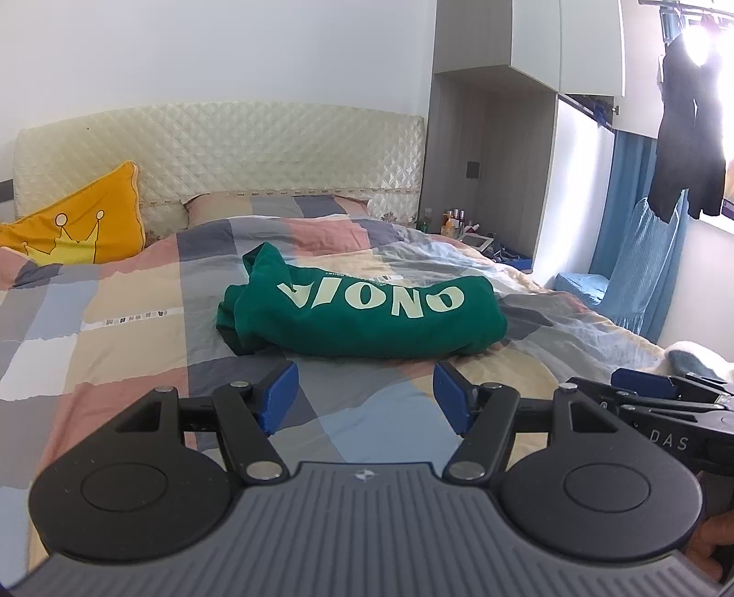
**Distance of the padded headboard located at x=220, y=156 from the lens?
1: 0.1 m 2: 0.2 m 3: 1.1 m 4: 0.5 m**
3

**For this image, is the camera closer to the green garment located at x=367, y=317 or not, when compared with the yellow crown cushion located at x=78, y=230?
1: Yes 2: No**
1

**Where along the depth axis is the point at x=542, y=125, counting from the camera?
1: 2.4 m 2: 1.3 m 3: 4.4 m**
2

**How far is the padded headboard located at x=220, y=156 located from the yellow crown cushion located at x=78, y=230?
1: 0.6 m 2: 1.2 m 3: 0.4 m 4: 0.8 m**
1

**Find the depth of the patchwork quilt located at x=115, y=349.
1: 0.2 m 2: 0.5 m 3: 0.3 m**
2

